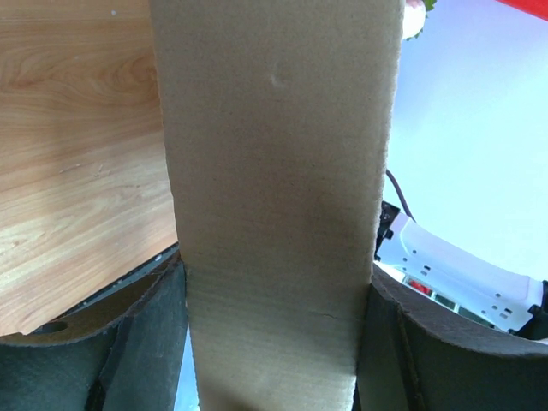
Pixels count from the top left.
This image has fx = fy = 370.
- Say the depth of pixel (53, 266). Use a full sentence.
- From the lens, pixel (53, 266) is about 24.0cm away.
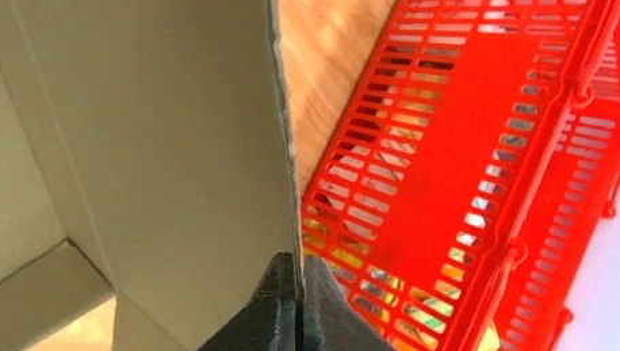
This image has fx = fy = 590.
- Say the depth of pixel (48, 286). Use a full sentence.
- From the lens, pixel (48, 286) is about 37.8cm away.
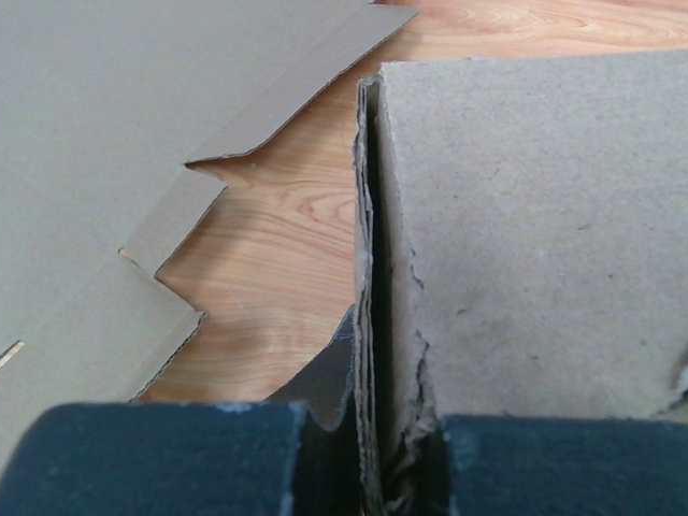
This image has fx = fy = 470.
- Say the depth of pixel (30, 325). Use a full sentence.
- From the lens, pixel (30, 325) is about 24.1cm away.
